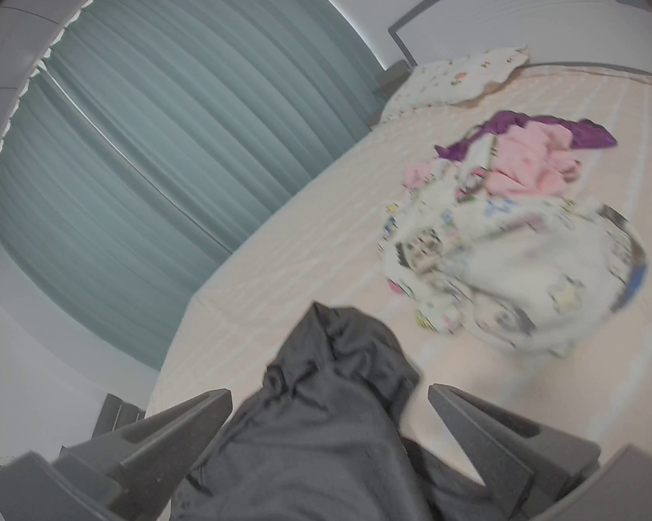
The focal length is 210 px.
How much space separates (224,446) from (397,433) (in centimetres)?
27.2

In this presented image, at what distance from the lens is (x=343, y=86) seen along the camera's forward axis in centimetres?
128.3

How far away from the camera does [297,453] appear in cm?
17.8

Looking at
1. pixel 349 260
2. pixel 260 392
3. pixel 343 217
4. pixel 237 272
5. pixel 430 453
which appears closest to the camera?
pixel 430 453

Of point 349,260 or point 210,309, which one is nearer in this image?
point 349,260

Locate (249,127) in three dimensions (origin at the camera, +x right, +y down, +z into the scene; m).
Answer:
(-0.478, -0.853, 1.223)

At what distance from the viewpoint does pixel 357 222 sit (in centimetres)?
46.4

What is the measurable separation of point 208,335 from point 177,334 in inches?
20.09

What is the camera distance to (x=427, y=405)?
151mm

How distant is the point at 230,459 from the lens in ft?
0.693

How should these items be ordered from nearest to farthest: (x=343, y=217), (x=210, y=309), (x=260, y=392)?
1. (x=260, y=392)
2. (x=343, y=217)
3. (x=210, y=309)

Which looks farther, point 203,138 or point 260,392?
point 203,138

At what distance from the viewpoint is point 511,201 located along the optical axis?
130 mm

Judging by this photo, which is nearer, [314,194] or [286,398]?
[286,398]

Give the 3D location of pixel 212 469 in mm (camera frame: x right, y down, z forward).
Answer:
(-173, 311, 210)

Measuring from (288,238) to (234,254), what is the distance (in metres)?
0.612

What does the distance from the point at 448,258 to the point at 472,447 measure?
0.137 meters

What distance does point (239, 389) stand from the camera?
1.055 feet

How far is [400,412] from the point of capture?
0.155m

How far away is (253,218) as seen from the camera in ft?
4.818

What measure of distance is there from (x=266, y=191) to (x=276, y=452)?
1.454m

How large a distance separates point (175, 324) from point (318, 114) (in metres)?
2.039

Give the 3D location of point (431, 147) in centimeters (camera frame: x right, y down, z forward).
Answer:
(26.7, -29.3, 49.1)
